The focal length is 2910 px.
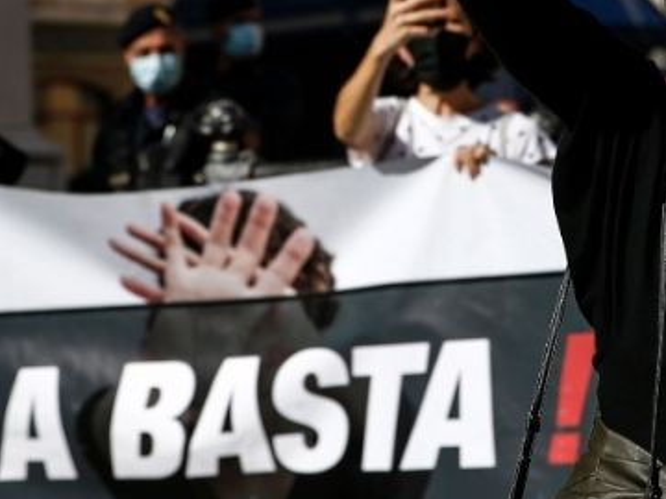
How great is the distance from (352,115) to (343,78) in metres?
13.0

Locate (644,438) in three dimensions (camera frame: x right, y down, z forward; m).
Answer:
(0.43, 0.26, 4.03)

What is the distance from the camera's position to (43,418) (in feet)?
24.3

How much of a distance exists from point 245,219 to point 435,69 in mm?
659

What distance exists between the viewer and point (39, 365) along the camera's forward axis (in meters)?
7.40

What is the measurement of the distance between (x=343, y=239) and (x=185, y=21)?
15.0 meters

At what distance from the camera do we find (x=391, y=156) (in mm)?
7473

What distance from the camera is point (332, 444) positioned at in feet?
22.4

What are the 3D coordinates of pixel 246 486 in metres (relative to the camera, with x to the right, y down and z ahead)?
(-0.21, 0.57, 6.99)

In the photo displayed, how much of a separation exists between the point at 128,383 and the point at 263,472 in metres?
0.48

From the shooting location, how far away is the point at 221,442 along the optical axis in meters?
7.05

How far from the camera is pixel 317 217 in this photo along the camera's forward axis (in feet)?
22.9

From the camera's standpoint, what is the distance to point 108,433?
7.27 meters

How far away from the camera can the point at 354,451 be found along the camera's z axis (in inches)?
267

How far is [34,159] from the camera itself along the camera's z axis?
15737mm

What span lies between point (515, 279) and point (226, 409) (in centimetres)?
89

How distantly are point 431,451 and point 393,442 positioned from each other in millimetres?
115

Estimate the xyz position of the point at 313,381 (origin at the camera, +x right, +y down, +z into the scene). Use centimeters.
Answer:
(-5, 31, 689)
